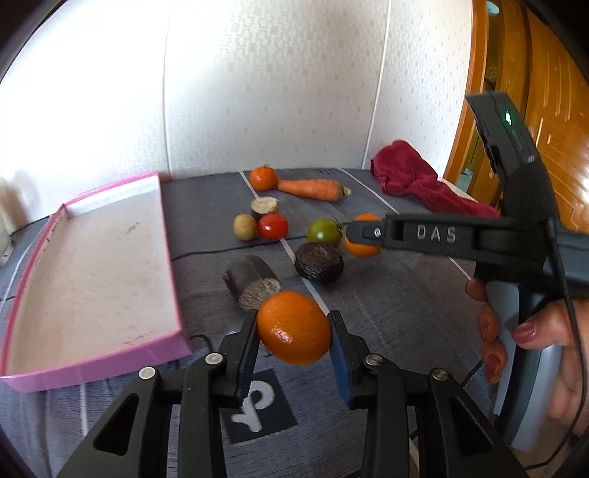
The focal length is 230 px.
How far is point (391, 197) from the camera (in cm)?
35.7
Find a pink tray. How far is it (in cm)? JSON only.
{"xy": [115, 234], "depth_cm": 21.1}
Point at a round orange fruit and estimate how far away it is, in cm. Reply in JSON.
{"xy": [293, 325], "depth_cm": 9.6}
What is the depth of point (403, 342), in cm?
15.3
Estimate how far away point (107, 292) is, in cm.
15.1
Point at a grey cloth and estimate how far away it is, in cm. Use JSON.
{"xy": [414, 314], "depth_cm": 17.4}
